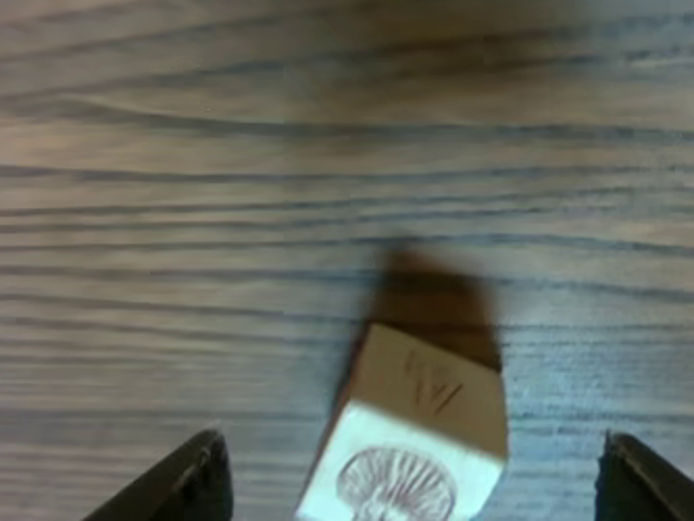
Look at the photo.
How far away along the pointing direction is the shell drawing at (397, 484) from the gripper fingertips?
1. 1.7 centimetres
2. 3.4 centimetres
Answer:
1
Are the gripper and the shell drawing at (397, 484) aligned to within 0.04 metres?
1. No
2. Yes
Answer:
2
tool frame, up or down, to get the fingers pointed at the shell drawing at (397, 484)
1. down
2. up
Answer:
1
